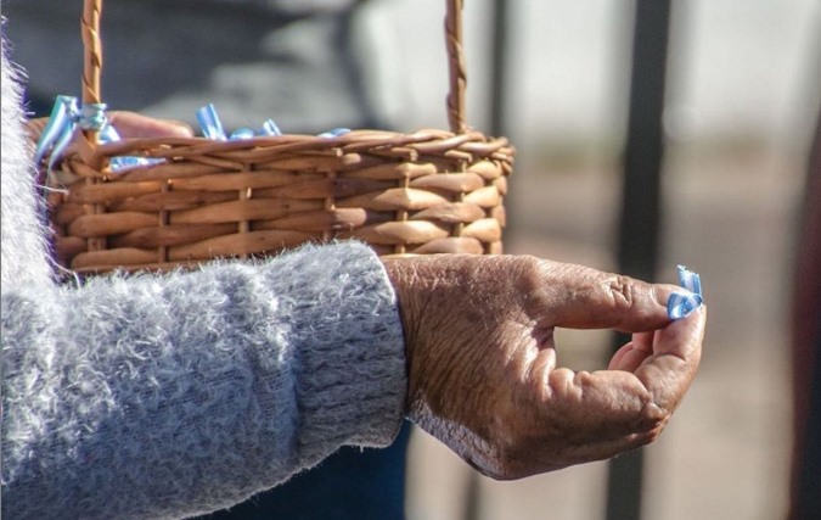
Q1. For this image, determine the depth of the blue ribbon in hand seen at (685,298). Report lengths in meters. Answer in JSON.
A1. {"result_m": 0.820}

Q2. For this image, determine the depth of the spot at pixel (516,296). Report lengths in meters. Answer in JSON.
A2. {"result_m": 0.812}

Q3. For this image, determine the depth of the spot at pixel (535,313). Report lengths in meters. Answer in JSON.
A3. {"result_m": 0.810}

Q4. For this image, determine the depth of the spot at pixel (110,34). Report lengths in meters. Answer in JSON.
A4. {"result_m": 1.126}

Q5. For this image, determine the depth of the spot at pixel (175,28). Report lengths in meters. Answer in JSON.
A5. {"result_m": 1.131}

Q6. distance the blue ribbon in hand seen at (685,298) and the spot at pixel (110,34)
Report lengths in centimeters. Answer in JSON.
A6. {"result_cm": 48.1}

